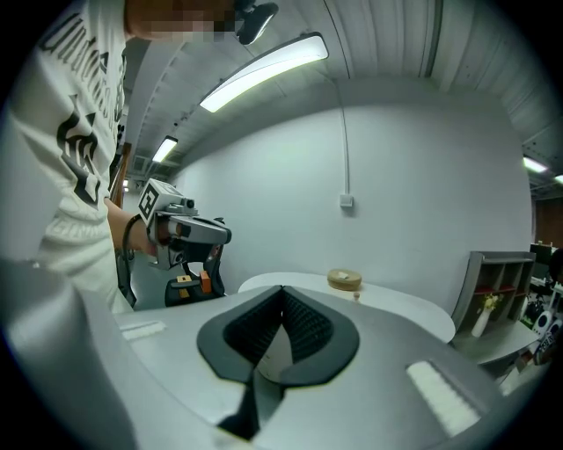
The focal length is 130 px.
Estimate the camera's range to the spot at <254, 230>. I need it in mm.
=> 1373 mm
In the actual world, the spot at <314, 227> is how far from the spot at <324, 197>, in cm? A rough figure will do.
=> 25 cm
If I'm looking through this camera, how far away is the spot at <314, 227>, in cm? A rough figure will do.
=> 106 cm
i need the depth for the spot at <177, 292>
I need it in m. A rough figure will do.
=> 0.98 m
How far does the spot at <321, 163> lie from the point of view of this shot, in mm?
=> 1030 mm
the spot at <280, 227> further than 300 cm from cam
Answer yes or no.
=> no
